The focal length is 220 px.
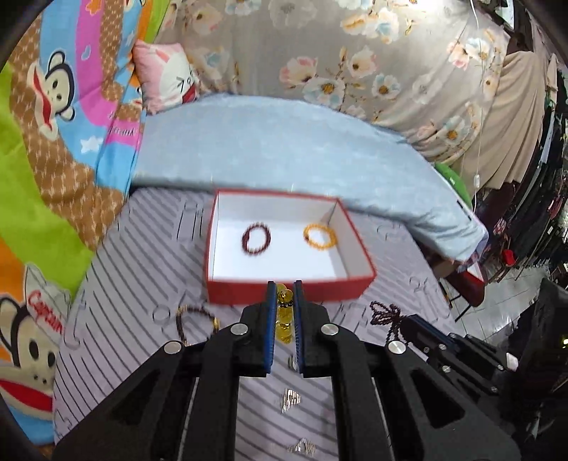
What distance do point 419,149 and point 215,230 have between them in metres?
1.28

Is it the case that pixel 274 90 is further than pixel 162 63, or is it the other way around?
pixel 274 90

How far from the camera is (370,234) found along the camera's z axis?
17.66 inches

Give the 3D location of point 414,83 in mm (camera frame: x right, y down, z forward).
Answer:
(712, -800, 830)

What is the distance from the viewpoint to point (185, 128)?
58.6 cm

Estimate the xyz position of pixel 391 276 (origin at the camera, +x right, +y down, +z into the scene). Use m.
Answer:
(0.202, 0.086, 0.372)

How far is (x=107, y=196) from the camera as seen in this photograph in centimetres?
34.3

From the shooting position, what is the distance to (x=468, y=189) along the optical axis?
960 mm

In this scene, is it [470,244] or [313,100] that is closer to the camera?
[470,244]

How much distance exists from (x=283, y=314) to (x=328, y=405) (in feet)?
0.63

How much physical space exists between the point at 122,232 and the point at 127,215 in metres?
0.05

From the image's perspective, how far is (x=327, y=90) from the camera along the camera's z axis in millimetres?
967

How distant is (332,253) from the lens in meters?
0.39

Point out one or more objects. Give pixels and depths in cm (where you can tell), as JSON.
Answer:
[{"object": "box", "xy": [248, 291], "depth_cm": 25.3}, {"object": "chunky bead bracelet", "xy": [284, 315]}]

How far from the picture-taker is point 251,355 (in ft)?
0.21

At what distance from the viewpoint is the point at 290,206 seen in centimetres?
40.0

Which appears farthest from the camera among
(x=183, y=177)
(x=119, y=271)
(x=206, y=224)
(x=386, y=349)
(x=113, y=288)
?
(x=183, y=177)

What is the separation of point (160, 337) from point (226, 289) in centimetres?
11.3
